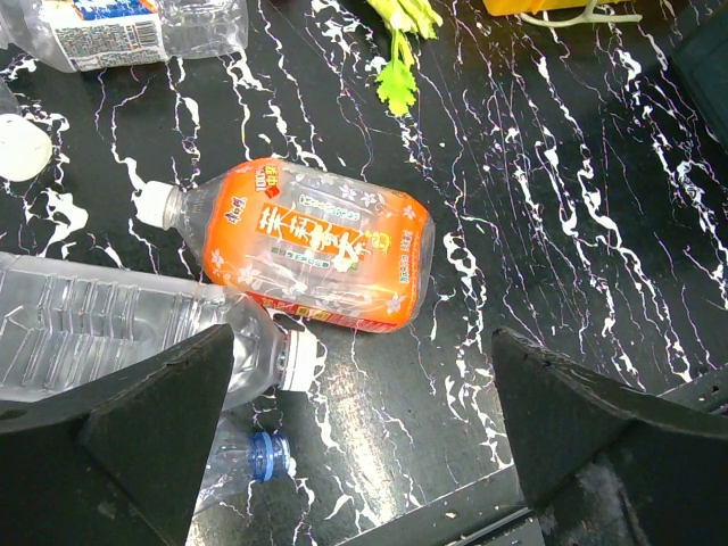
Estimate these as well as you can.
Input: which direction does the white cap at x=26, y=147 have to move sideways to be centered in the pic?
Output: right
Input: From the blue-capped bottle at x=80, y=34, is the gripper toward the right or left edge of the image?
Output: right
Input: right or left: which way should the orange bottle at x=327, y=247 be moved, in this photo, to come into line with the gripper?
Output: right
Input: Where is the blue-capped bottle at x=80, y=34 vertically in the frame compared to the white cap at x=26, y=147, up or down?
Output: up
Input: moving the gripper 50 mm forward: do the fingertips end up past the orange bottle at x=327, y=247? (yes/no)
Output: no
